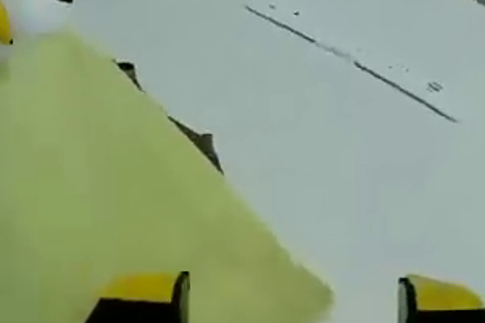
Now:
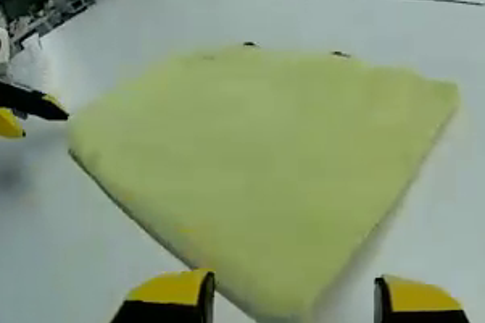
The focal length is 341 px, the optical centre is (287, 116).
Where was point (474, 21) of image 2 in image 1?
[425, 150]
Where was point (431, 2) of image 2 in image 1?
[385, 89]
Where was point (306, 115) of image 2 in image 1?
[96, 239]
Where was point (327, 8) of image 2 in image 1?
[254, 44]
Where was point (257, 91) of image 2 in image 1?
[77, 155]
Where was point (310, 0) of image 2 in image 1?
[245, 21]
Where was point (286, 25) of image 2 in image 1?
[190, 48]
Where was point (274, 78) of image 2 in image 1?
[107, 143]
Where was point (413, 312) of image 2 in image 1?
on the gripper
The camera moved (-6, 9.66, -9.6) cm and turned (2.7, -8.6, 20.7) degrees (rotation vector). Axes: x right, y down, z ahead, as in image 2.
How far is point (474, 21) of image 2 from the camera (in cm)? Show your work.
In image 1: (425, 150)
Lens distortion: too large to triangulate
Estimated depth ≈ 32.5 cm
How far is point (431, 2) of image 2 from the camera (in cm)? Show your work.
In image 1: (385, 89)
Lens distortion: too large to triangulate
Estimated depth ≈ 39.5 cm
